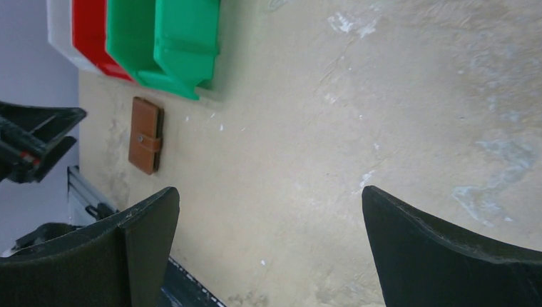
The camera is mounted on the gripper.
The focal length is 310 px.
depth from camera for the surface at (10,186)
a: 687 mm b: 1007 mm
a

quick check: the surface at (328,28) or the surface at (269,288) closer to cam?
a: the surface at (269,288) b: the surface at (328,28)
b

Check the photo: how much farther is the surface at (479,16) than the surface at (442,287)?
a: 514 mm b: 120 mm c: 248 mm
b

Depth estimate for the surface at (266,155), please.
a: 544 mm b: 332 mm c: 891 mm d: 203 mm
b

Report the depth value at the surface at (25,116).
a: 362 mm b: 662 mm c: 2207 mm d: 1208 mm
a

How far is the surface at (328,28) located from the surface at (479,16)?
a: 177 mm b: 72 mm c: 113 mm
c

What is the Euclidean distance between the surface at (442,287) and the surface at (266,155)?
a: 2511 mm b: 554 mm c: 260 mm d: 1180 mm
c

